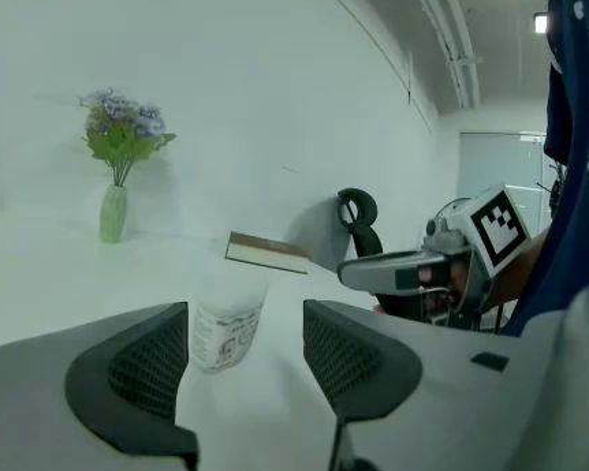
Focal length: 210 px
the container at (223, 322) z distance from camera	158 mm
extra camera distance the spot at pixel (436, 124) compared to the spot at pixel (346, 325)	2327 mm
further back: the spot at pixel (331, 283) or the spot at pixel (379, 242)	the spot at pixel (379, 242)
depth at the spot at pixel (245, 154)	653 mm
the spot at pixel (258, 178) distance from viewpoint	714 mm
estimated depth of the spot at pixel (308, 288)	480 mm
